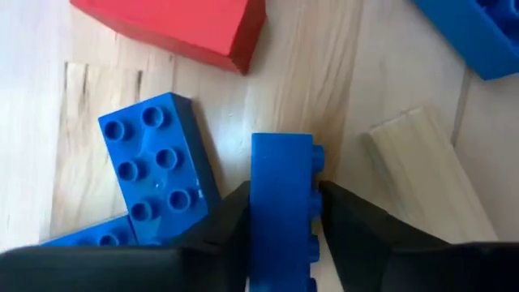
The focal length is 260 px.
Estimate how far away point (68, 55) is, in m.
0.122
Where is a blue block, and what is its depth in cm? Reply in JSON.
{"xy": [287, 158], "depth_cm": 8.2}
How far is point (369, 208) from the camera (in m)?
0.078
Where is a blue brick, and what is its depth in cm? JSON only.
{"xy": [110, 234], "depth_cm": 10.4}
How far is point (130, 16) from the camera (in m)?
0.087
